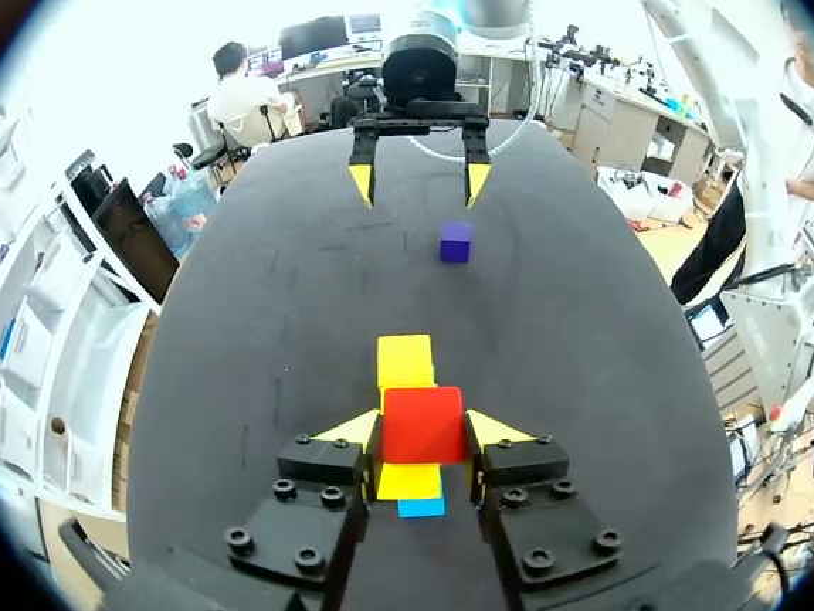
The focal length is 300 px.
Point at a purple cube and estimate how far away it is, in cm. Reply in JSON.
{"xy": [454, 231], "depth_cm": 31.0}
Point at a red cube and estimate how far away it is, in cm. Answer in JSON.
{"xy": [423, 418], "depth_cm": 10.8}
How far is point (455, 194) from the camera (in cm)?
40.1
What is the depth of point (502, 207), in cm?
38.3
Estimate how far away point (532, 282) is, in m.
0.307
